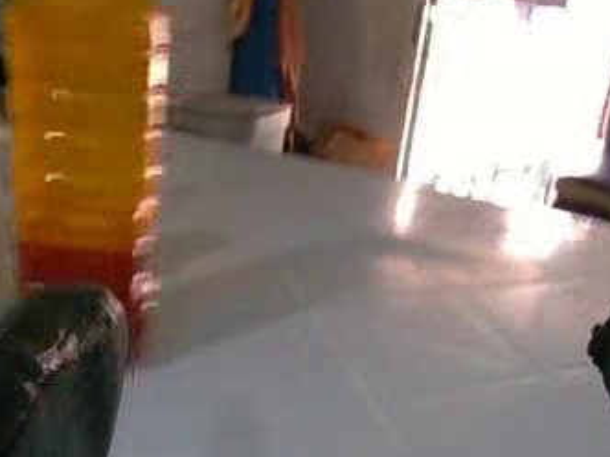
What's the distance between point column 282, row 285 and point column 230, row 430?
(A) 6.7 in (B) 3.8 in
A
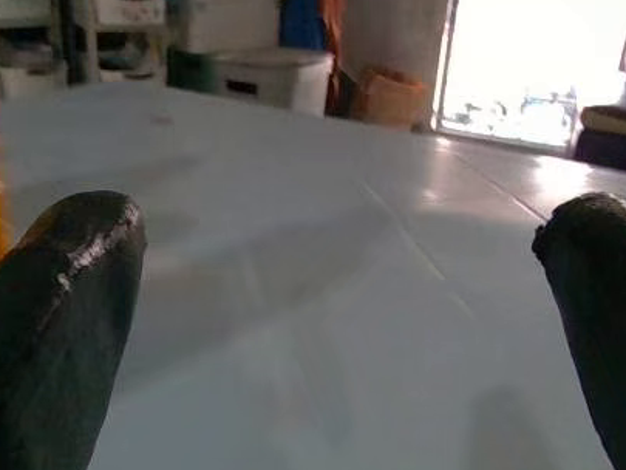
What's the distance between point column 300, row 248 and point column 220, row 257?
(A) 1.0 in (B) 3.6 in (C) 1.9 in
C
